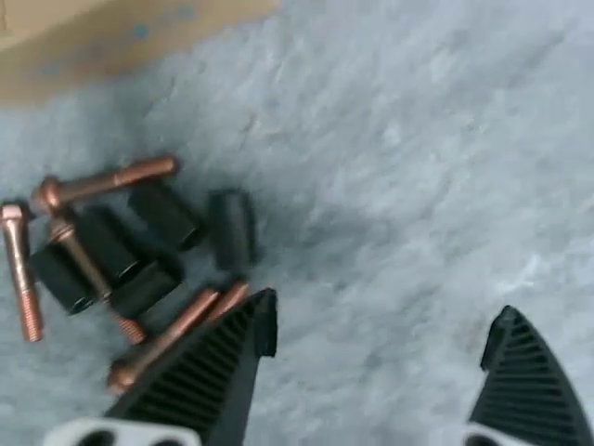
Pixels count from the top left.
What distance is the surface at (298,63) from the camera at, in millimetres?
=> 179 mm
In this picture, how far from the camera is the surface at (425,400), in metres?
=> 0.179 m
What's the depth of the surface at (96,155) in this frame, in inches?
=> 8.1 in
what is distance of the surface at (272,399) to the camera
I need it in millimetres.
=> 196 mm
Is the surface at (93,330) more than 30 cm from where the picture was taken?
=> No
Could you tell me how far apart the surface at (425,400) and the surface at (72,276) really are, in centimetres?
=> 17.0 cm
